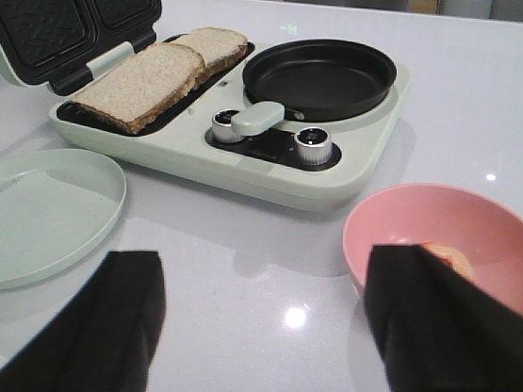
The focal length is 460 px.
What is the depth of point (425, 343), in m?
0.077
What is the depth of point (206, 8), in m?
0.944
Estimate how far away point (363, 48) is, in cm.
54.2
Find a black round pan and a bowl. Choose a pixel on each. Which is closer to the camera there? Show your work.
Black round pan: at (326, 80), depth ≈ 53.1 cm
Bowl: at (416, 213), depth ≈ 37.0 cm
Depths: 37.0 < 53.1
Answer: bowl
